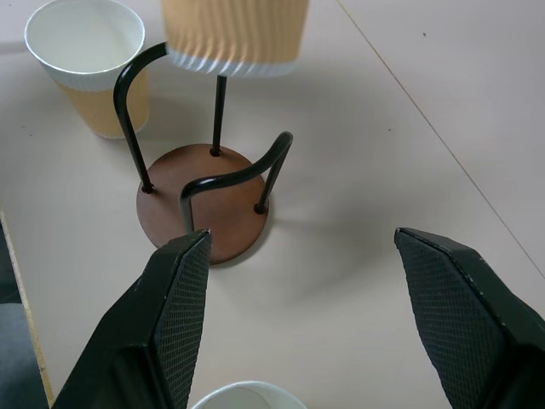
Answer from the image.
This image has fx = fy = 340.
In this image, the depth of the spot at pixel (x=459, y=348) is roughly 3 inches.
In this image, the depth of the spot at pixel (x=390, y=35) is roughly 15 inches.
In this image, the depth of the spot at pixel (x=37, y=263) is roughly 10 inches.
